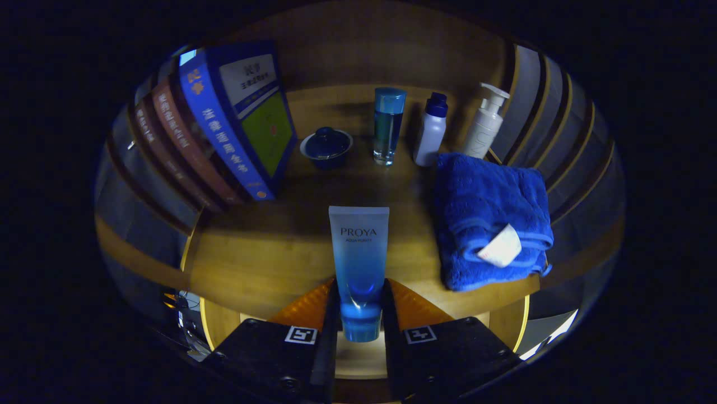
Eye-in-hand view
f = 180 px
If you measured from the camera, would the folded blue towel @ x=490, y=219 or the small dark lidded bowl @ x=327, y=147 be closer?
The folded blue towel
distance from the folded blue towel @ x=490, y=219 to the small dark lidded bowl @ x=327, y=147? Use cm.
About 21.4 cm
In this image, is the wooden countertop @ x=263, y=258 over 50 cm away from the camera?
Nope
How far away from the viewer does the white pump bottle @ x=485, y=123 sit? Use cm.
About 18.7 cm
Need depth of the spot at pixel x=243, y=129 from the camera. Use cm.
About 14.8 cm
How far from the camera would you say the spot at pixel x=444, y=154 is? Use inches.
About 7.8 in
